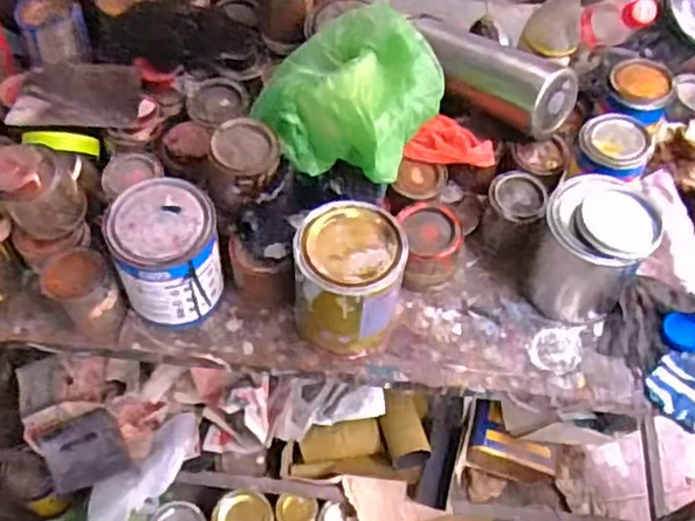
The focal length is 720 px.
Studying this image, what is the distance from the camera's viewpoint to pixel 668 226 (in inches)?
31.46

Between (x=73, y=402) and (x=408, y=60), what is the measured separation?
2.796 feet

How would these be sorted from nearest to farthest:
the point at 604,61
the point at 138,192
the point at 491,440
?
the point at 138,192 → the point at 604,61 → the point at 491,440

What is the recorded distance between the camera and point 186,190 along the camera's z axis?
705mm

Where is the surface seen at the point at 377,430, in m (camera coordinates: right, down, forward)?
(0.050, 0.287, 1.213)

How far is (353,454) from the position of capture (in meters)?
1.222

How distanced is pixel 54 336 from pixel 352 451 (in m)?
0.615

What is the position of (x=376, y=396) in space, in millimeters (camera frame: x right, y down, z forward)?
(47, 224, 1185)

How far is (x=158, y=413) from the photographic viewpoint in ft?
4.101

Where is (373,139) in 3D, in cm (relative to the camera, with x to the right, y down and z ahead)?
(2.5, -11.7, 70.3)

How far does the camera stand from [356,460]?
3.997 feet

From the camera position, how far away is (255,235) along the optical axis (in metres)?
0.741

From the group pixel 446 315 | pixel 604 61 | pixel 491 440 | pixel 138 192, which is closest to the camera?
pixel 138 192

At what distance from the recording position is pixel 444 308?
794 millimetres

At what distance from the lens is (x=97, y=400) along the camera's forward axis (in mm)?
1227

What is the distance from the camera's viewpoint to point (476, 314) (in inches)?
30.97

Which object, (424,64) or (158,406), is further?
(158,406)

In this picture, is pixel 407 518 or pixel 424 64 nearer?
pixel 424 64

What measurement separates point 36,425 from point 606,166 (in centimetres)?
99.6

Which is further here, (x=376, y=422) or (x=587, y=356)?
(x=376, y=422)

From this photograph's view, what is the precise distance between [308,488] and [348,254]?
0.691m

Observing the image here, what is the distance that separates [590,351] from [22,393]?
1.017m

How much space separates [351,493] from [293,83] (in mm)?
723
